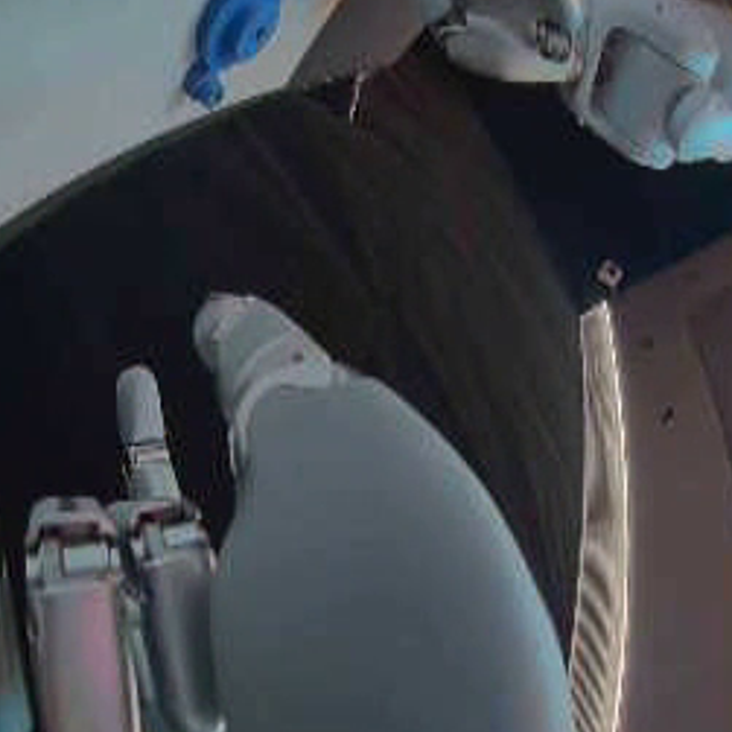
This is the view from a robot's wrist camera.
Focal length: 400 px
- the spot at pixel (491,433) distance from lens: 1.21 m
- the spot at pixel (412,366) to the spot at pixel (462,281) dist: 0.47 m
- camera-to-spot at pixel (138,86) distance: 0.18 m
